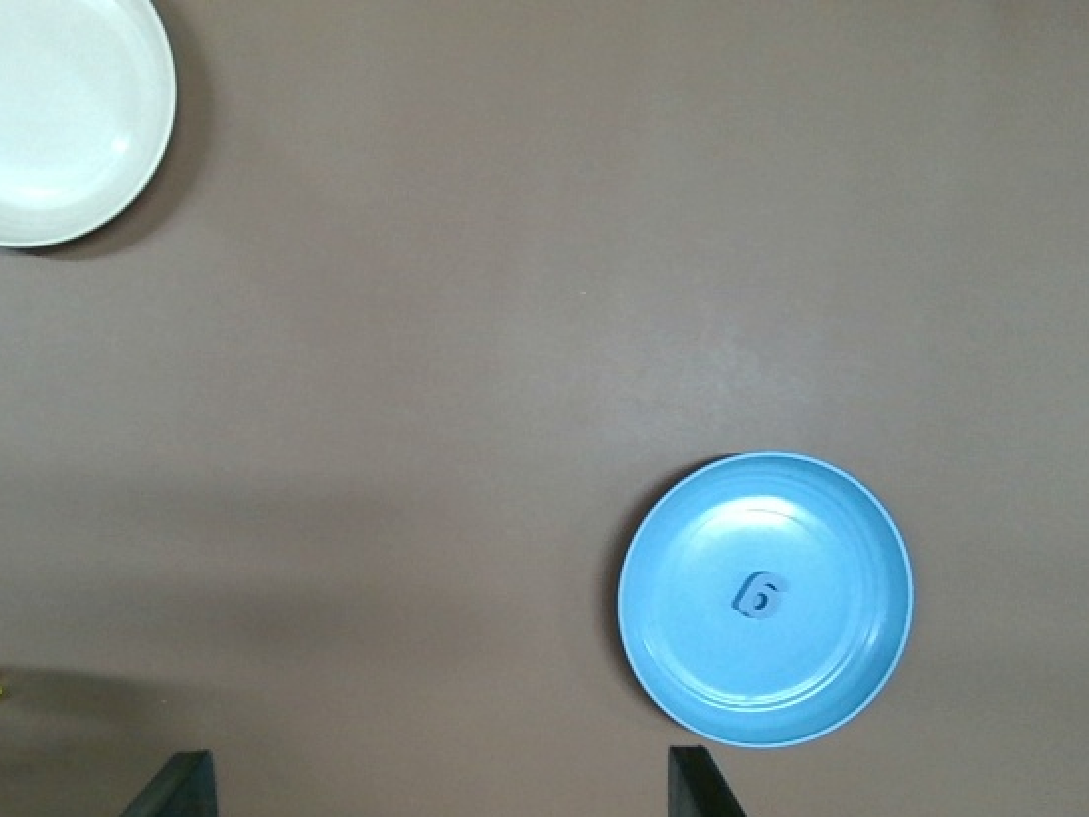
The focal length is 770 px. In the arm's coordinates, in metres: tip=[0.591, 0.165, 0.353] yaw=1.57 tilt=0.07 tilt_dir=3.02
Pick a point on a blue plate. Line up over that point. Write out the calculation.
Blue plate: pixel (766, 585)
Where the gripper would land: (470, 543)
Offset right in the image ≈ 0.200 m
Offset up in the image ≈ -0.031 m
Image right, in the arm's axes = (cos(yaw), sin(yaw)) = (cos(1.57), sin(1.57)) = (0.001, 1.000)
Image up, in the arm's axes = (-sin(yaw), cos(yaw)) = (-1.000, 0.001)
Move = offset right · image right + offset up · image up = 0.200 · (0.001, 1.000) + (-0.031) · (-1.000, 0.001) = (0.031, 0.200) m
Goal = tip + move = (0.591, 0.165) + (0.031, 0.200) = (0.622, 0.365) m
Distance to move = √(0.031² + 0.200²) = 0.202 m
Lined up to begin with (within 0.02 m)? 0.202 ≥ 0.02, so no
